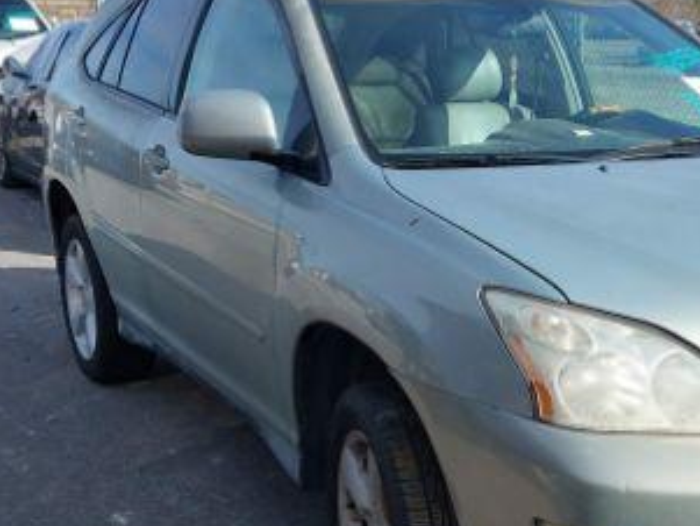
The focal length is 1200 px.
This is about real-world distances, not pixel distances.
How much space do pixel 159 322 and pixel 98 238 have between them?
2.56 feet

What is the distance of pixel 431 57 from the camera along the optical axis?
366 centimetres

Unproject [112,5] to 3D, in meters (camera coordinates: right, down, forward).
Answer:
(-1.02, -1.12, 5.54)

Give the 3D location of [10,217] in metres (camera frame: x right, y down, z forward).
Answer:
(-2.77, -0.35, 10.37)

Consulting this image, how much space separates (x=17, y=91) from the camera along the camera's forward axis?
1097 centimetres

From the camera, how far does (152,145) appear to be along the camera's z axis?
14.5ft

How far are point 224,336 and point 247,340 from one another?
23 cm

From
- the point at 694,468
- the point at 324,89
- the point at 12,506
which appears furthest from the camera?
the point at 12,506

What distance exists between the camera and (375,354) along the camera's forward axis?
294 centimetres

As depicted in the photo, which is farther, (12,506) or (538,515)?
(12,506)

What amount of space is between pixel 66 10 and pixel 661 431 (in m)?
37.2

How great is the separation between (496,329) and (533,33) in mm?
1781

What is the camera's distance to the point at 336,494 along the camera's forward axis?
3.22 m

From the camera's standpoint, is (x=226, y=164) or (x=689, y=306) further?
(x=226, y=164)

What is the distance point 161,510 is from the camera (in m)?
4.24

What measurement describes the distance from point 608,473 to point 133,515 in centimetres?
237

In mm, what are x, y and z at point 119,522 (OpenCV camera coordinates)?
(-784, 890, 4166)

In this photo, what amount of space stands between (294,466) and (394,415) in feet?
2.47

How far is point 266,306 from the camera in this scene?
348cm

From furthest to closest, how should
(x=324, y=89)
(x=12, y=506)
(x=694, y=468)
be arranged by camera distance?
(x=12, y=506), (x=324, y=89), (x=694, y=468)

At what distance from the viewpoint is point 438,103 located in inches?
139

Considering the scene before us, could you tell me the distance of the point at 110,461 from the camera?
4734 millimetres

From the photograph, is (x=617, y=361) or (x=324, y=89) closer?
(x=617, y=361)
